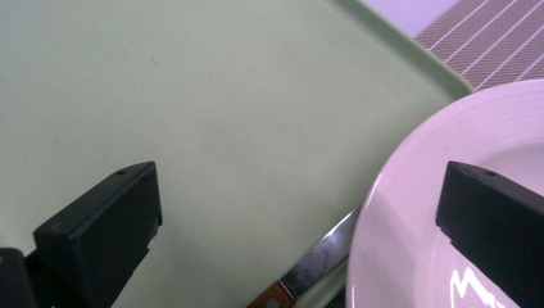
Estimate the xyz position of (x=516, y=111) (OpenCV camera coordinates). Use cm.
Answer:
(11.9, -2.1, 13.5)

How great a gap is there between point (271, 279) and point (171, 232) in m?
0.061

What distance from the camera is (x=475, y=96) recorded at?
136mm

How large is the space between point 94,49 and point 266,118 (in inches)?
5.28

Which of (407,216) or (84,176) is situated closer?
(407,216)

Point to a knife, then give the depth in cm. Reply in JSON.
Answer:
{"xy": [308, 266], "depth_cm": 14.5}

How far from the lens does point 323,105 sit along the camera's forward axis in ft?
0.580

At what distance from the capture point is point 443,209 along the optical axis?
8.9 cm

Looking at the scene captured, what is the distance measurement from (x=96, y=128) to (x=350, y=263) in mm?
169

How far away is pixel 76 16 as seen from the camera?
20.5 centimetres

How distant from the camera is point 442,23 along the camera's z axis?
0.190 metres

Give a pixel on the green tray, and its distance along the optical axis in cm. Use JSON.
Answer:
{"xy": [193, 96], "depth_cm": 18.3}

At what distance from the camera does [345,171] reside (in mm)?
164

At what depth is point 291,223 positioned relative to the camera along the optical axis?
0.516ft

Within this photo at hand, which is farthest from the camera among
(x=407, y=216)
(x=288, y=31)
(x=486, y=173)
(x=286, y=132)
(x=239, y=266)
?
(x=288, y=31)

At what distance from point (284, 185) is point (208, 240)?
53 mm

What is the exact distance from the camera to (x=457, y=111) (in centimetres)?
13.5

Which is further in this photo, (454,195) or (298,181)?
(298,181)

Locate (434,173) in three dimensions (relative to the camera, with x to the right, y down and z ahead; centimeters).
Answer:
(7.8, 1.0, 13.2)

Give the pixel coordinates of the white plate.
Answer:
(462, 159)
